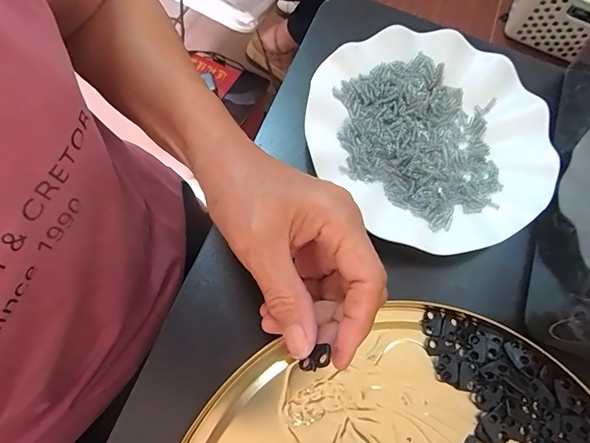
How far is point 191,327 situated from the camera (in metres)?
0.390

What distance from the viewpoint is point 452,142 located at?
1.018 ft

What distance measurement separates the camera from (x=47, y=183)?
0.213 metres

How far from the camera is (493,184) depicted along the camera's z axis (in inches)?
11.55

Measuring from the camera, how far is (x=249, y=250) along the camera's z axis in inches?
7.85

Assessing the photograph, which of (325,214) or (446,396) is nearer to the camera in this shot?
(325,214)

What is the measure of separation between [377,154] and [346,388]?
0.165 m

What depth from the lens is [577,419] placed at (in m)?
0.244

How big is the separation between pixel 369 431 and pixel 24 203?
0.228 metres

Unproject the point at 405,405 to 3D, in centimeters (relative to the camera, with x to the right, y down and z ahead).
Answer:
(7.0, 11.6, 24.9)

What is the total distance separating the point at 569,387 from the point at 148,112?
333 mm

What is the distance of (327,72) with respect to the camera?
11.76 inches

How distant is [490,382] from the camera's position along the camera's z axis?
24.8cm

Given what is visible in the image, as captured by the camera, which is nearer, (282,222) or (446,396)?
(282,222)

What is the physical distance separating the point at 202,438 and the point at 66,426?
15.4 cm

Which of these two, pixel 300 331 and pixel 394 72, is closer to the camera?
pixel 300 331

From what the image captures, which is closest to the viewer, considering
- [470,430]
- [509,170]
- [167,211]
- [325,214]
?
[325,214]

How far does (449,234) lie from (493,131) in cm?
10.3

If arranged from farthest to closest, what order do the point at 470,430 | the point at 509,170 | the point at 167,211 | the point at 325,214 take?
the point at 167,211 > the point at 509,170 > the point at 470,430 > the point at 325,214

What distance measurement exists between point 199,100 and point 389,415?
0.750 ft

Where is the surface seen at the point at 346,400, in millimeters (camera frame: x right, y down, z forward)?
(32, 111, 247)

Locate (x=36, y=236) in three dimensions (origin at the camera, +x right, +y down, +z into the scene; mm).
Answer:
(-135, 8, 216)

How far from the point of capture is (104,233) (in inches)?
11.12
